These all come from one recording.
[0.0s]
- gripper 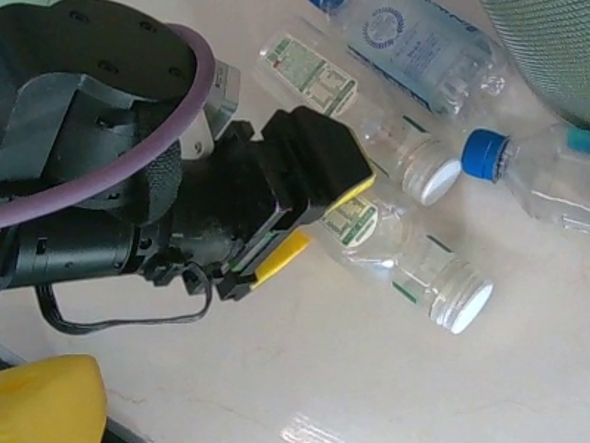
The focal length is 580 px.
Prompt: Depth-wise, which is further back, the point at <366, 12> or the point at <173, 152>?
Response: the point at <366, 12>

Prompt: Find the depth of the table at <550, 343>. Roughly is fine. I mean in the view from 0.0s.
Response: about 346 mm

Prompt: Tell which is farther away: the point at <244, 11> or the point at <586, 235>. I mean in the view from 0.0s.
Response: the point at <244, 11>

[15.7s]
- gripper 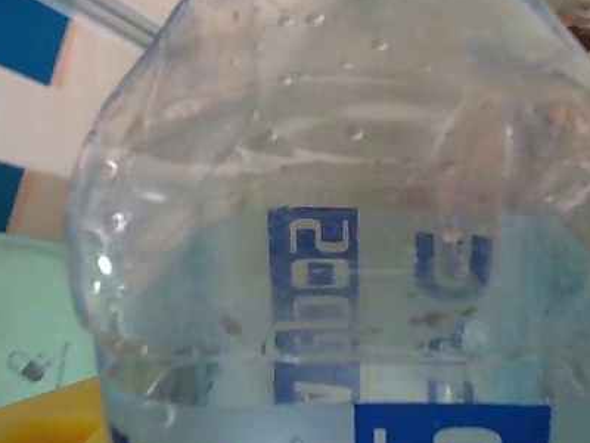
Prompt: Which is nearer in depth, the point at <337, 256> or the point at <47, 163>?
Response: the point at <337, 256>

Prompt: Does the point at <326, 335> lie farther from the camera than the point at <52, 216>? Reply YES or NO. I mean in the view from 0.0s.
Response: YES

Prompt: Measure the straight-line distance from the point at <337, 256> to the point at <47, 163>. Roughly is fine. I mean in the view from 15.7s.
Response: about 769 mm

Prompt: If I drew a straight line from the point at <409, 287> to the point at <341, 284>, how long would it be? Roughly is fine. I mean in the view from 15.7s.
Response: about 7 mm

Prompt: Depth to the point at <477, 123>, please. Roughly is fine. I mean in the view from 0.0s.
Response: about 383 mm

